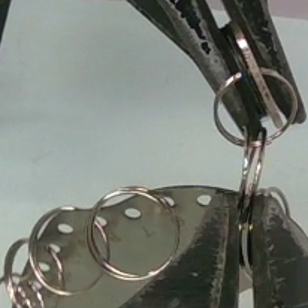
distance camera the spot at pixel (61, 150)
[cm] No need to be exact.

53 centimeters.

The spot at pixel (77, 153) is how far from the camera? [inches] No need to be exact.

21 inches.

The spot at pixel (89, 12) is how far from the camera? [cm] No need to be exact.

67 centimeters.

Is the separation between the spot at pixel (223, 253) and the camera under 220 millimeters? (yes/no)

Yes.

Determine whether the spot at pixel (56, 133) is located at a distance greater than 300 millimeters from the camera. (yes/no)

Yes.

